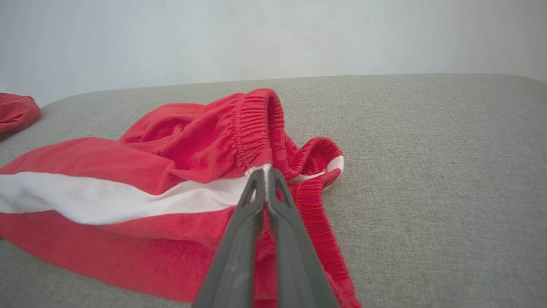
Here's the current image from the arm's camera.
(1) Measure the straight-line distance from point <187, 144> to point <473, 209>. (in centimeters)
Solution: The estimated distance from point <473, 209> to point <187, 144> is 20.5 centimeters.
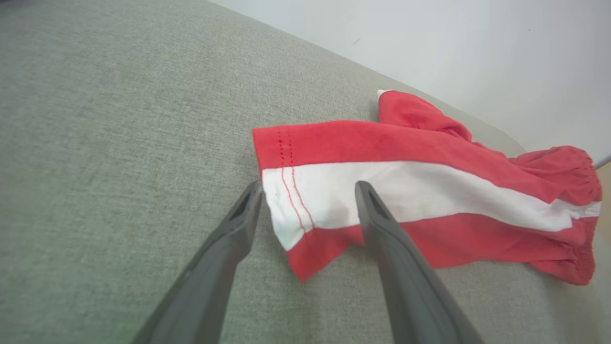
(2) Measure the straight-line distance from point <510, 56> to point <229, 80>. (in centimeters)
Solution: The estimated distance from point <229, 80> to point <510, 56> is 79.0 centimeters.
